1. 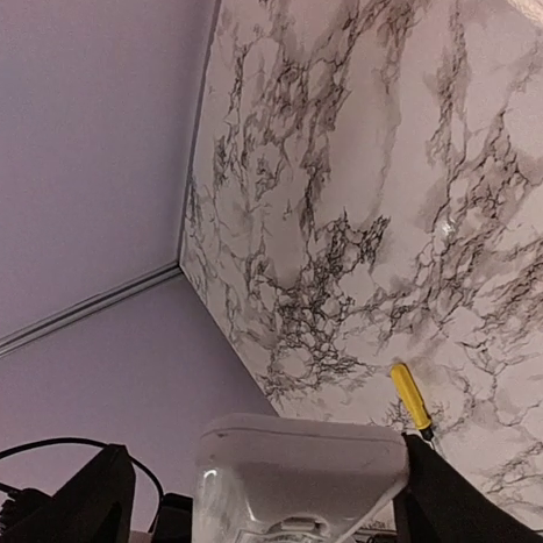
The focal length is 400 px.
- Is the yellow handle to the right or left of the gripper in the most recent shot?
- Right
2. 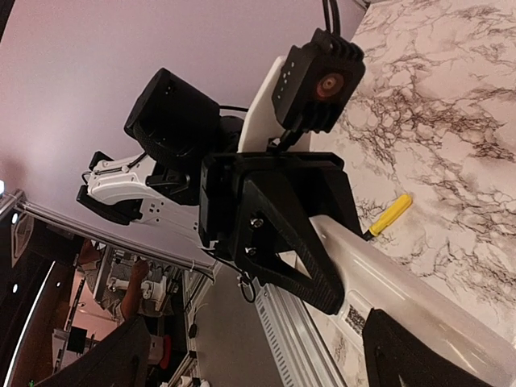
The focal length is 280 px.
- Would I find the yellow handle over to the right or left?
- Right
